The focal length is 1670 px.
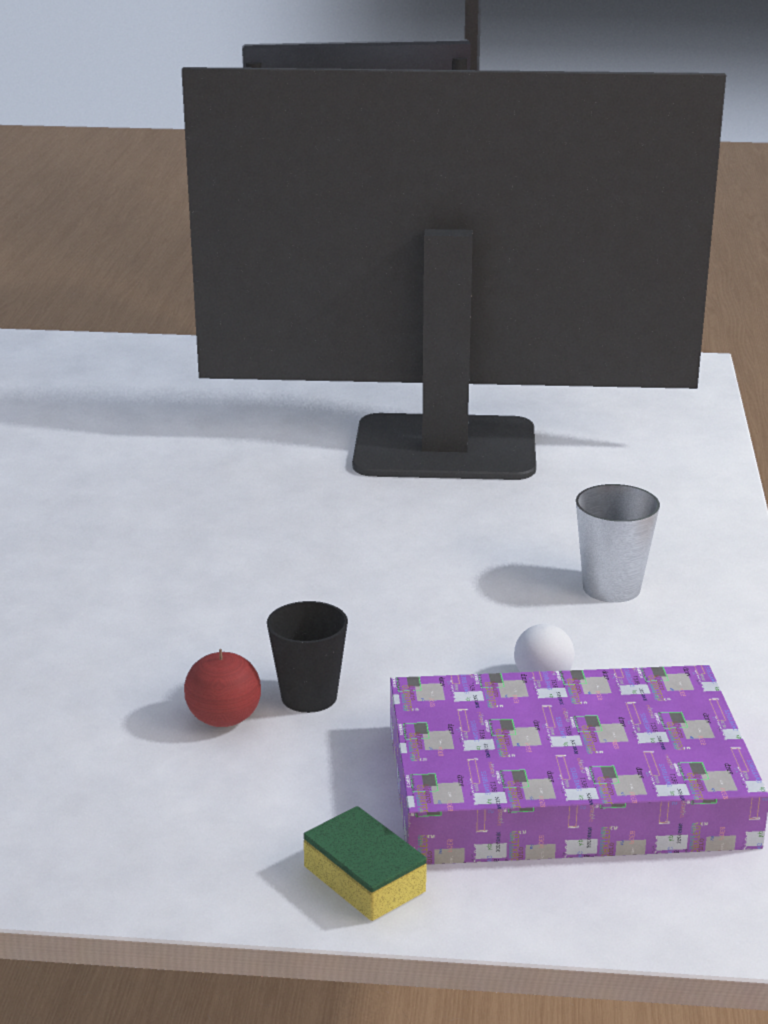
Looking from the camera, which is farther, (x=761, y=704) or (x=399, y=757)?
(x=761, y=704)

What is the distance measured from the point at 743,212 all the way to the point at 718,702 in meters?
3.778

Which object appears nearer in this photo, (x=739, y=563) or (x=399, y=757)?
(x=399, y=757)

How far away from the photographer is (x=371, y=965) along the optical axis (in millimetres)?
1251

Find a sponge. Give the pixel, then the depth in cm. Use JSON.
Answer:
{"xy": [365, 862], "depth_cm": 128.8}

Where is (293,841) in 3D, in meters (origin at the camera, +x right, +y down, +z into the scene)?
(-0.074, 0.270, 1.366)

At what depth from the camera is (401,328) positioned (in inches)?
77.67

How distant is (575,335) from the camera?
1.964m

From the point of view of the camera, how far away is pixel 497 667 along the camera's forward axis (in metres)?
1.601

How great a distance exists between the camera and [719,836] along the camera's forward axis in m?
1.347

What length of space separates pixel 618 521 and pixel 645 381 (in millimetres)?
378

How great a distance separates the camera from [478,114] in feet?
6.078

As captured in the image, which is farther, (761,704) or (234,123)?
(234,123)

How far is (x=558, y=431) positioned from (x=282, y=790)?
2.643 feet

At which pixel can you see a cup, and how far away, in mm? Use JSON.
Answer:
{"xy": [308, 661], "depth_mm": 1498}

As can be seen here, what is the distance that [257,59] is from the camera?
3043 mm

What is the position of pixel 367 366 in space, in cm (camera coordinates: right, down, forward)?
(-2.0, -17.4, 199.7)

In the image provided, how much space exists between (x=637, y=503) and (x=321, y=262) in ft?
1.604

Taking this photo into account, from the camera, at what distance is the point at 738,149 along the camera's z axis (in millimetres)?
5632
